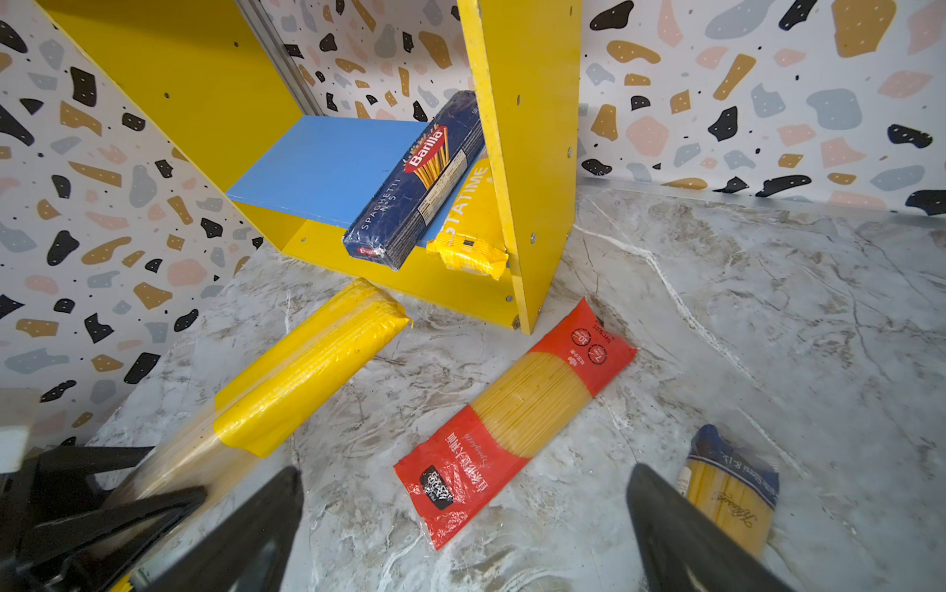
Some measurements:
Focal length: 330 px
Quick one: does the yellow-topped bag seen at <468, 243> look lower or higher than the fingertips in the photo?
higher
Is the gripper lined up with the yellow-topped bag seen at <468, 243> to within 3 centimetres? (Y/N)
Y
